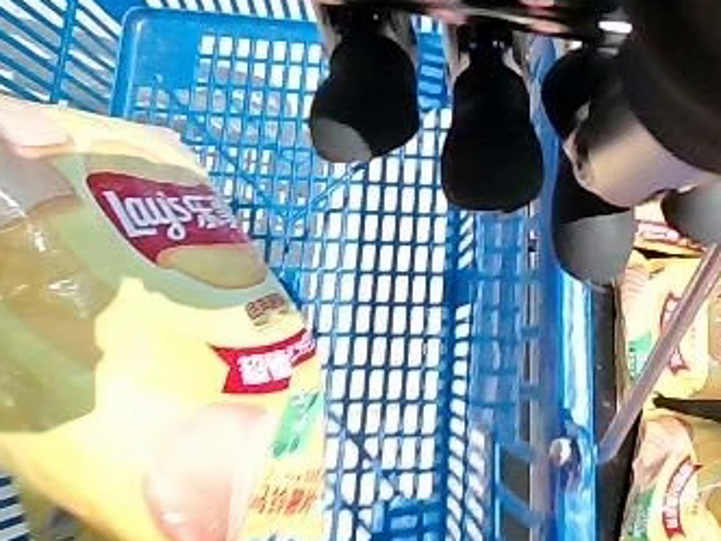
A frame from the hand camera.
The estimated depth of point (x=617, y=20) from the camera is 111 millimeters.
The distance from the camera to point (x=100, y=55) is 411 millimeters.
Point (x=633, y=142) sits 85 millimeters from the camera.
